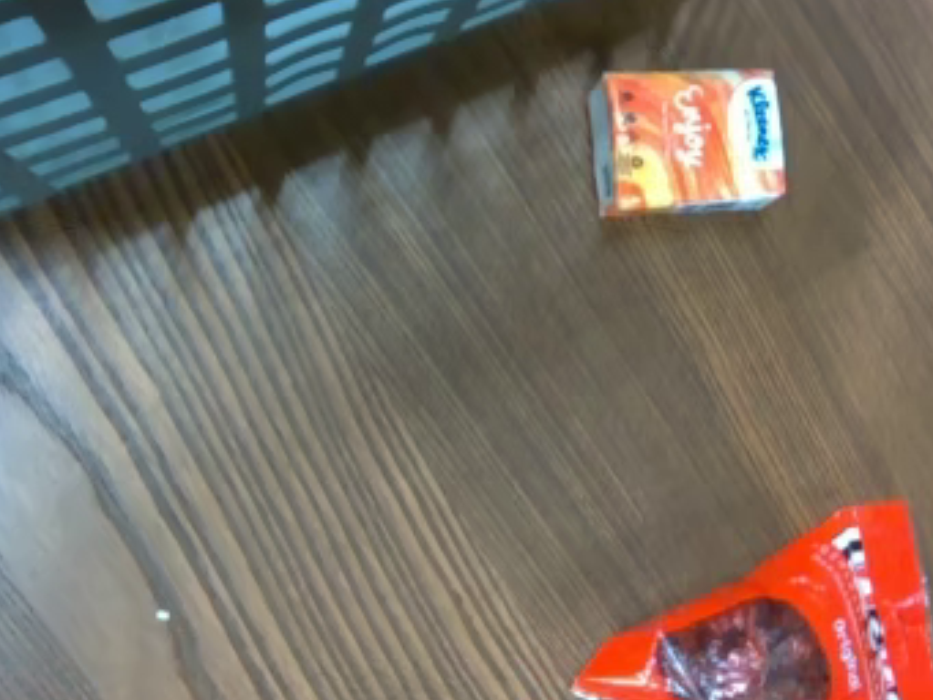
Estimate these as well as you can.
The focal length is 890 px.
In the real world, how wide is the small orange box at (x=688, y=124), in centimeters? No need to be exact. 8 centimeters
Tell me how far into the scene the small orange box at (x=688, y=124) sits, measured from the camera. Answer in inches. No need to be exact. 14 inches
